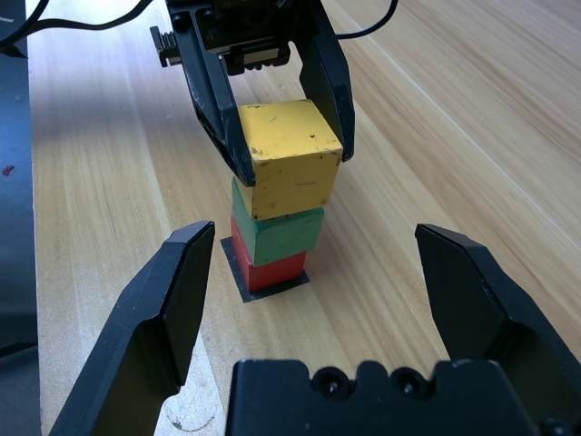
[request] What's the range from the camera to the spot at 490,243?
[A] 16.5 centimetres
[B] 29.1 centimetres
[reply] [B] 29.1 centimetres
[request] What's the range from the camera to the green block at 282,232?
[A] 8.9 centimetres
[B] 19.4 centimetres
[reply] [B] 19.4 centimetres
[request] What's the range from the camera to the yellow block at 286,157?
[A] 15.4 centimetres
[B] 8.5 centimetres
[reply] [A] 15.4 centimetres
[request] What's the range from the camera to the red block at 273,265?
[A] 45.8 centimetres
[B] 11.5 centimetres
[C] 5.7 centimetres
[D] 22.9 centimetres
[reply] [D] 22.9 centimetres
